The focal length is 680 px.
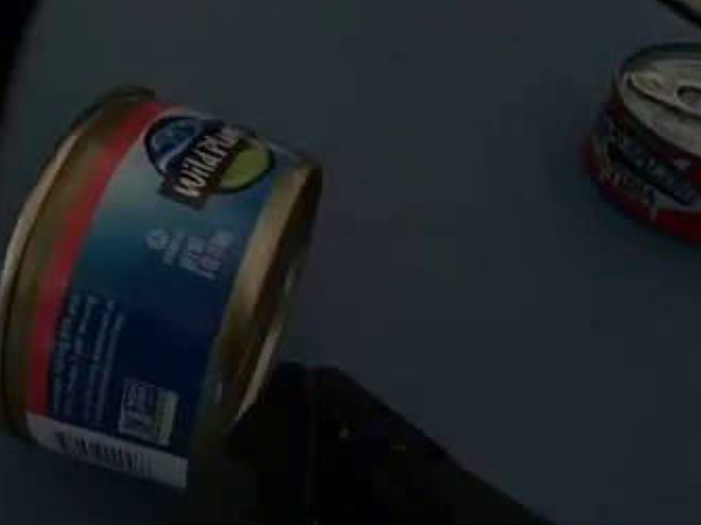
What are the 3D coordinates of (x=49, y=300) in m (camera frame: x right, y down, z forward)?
(-0.055, 0.007, 0.119)

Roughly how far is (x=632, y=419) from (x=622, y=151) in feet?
0.33

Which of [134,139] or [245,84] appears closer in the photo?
[134,139]

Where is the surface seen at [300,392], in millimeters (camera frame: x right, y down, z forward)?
(-7, 18, 94)

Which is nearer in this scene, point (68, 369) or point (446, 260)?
point (68, 369)

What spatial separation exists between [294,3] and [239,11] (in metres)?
0.03

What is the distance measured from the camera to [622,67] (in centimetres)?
26.4

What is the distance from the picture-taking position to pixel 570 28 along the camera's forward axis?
35.9 cm

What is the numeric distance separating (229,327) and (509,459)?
9.7cm

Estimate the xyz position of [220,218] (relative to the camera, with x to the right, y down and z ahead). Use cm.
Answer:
(-2.4, -0.8, 12.4)

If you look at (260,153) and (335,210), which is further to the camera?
(335,210)

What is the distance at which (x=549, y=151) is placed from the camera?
0.28 meters

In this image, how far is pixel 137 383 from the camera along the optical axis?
12.0 centimetres

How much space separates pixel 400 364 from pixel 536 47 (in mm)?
209

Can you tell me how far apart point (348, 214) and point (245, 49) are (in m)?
0.12

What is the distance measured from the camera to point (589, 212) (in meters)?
0.26

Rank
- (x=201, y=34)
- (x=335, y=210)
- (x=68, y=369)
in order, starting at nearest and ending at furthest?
1. (x=68, y=369)
2. (x=335, y=210)
3. (x=201, y=34)

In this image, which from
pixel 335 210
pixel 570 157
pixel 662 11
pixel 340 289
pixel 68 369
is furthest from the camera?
pixel 662 11

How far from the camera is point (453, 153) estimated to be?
0.27 metres

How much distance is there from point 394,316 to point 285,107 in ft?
0.38

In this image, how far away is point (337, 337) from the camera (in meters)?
0.20

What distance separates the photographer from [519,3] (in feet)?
1.23

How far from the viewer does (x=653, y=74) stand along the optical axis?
268 mm
